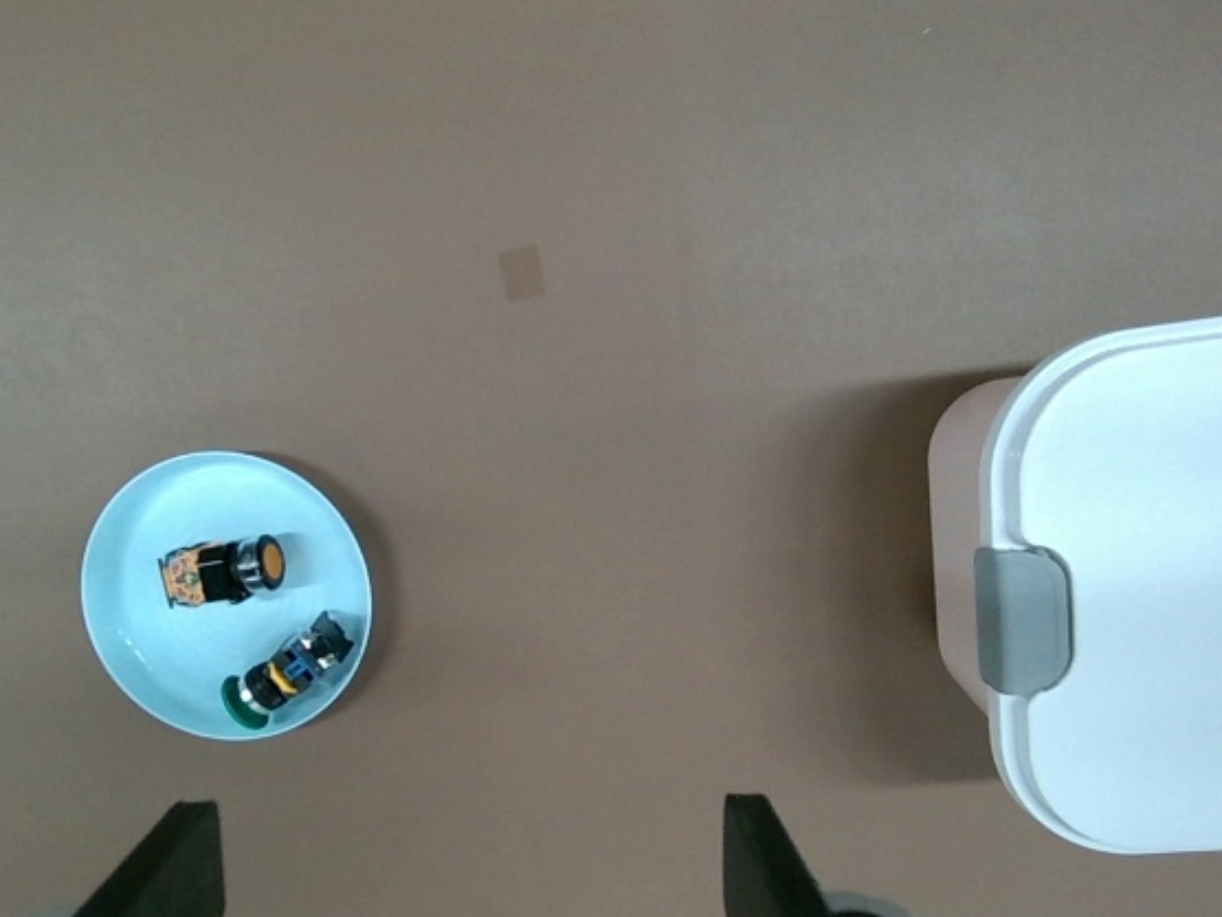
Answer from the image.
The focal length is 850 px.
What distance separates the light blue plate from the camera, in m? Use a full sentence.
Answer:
The estimated depth of the light blue plate from the camera is 0.555 m.
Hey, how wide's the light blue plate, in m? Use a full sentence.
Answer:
The estimated width of the light blue plate is 0.186 m.
